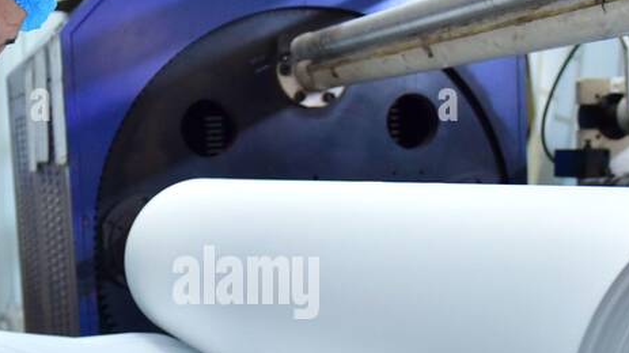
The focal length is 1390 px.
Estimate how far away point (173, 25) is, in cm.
271.5
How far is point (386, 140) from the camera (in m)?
2.910
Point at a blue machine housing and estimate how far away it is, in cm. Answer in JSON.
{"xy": [230, 112], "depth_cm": 283.6}
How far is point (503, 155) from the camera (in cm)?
294.4
